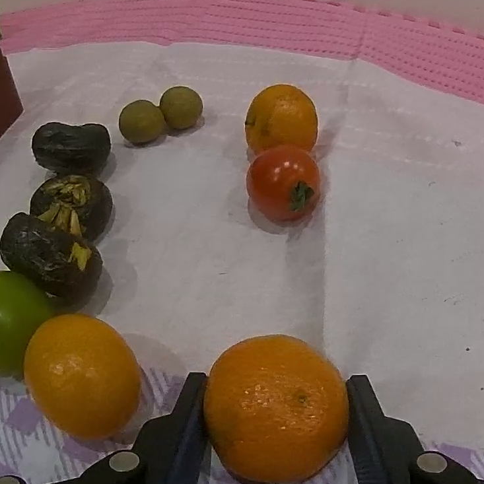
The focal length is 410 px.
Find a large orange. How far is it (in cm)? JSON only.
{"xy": [275, 399], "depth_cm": 9.8}
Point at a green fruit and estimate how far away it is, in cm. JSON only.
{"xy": [0, 307], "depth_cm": 10.6}
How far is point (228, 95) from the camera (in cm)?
23.1
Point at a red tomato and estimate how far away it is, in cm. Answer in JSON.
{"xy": [282, 182], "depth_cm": 15.4}
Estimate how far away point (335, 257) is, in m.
0.159
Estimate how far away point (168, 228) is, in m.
0.169
